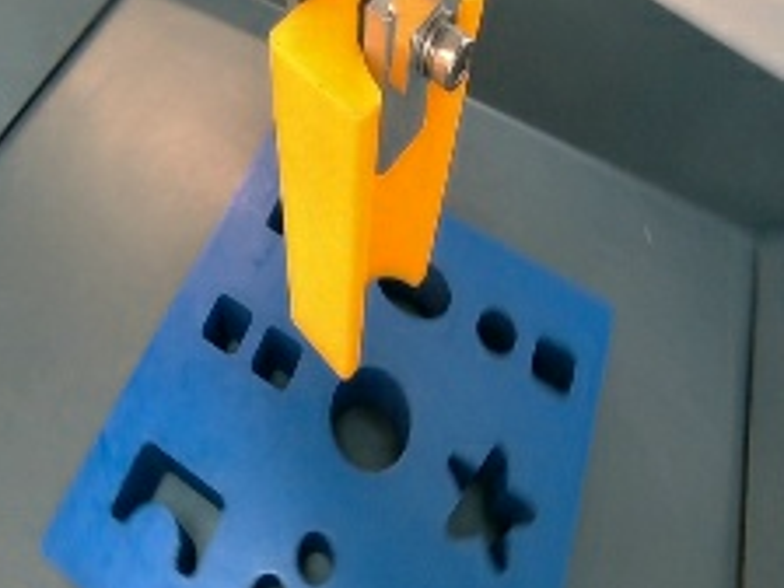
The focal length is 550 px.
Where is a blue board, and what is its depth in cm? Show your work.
Pixel: (239, 502)
Opposite edges: (137, 374), (567, 542)
Size in the image = √((567 − 137)² + (542 − 374)²) = 462 px
True size ≈ 22.9 cm
Distance from the camera = focal length × true size / size in the image = 550 × 22.9 / 462 = 27.3 cm
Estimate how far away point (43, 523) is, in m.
0.310
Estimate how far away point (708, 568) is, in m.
0.306
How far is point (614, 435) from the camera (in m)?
0.336
